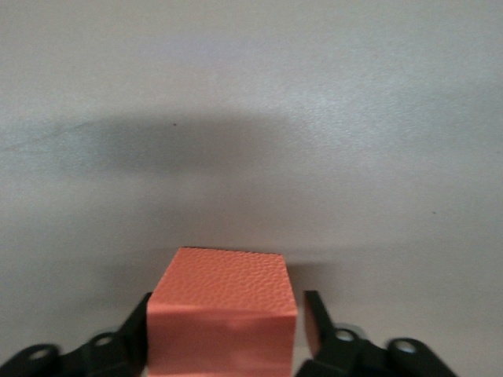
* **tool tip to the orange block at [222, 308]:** 4.3 centimeters
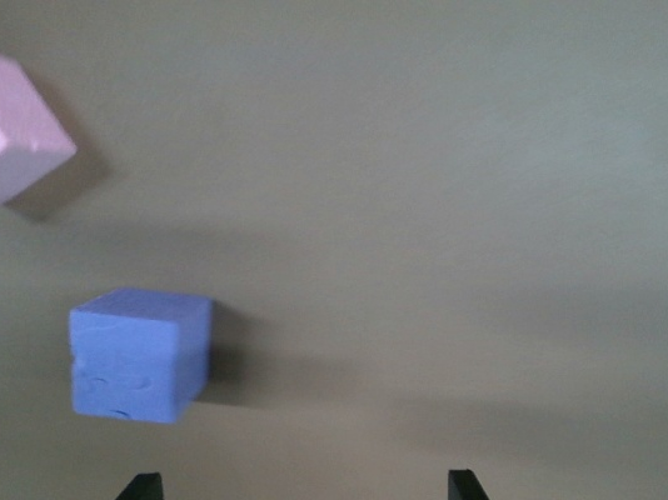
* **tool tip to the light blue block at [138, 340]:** 13.1 centimeters
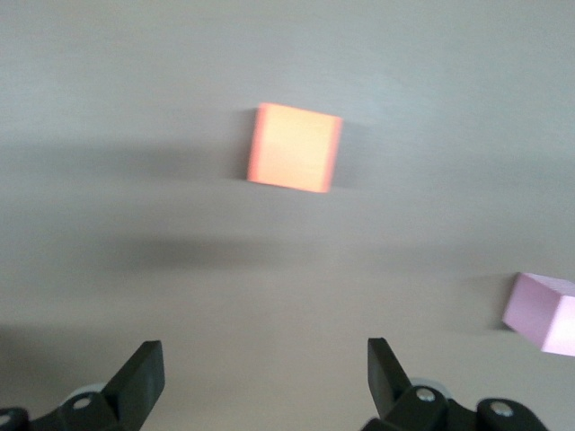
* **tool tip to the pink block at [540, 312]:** 32.3 centimeters
